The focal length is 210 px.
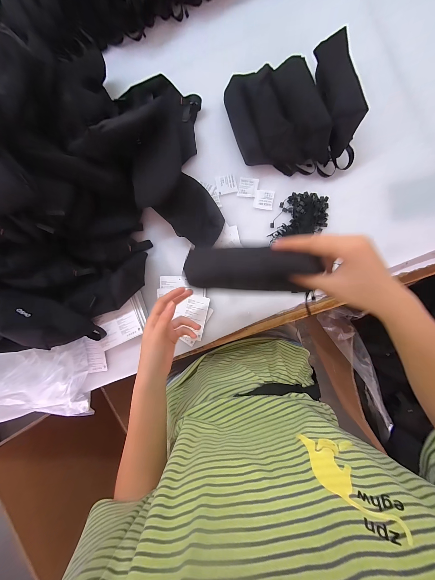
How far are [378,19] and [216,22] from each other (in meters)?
0.327

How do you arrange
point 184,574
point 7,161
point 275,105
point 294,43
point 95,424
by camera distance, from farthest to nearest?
point 95,424
point 294,43
point 275,105
point 7,161
point 184,574

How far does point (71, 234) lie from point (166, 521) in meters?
0.440

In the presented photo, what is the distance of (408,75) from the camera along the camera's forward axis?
414 millimetres

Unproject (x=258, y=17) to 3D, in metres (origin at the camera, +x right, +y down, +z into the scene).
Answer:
(0.086, -0.580, 0.446)

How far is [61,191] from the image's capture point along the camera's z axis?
1.169ft

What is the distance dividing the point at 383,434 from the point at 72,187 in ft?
3.135

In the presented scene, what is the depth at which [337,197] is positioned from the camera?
412 mm

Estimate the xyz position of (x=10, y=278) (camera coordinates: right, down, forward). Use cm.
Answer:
(-37.2, -2.0, 37.6)

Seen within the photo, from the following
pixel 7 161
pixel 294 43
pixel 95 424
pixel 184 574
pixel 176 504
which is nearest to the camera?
pixel 184 574

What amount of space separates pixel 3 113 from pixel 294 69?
467 millimetres

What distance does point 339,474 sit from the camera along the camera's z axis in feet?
0.643

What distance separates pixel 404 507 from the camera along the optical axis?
0.169 metres

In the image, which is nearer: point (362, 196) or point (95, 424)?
point (362, 196)

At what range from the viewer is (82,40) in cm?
46.6

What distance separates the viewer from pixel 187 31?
467 mm

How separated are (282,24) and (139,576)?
0.849 m

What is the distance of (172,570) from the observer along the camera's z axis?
16.4 cm

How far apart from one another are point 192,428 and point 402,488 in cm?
23.1

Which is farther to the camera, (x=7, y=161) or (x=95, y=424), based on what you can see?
(x=95, y=424)

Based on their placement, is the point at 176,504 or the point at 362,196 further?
the point at 362,196

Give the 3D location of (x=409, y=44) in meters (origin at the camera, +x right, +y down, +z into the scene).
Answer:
(0.376, -0.479, 0.410)

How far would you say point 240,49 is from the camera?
45.3 cm
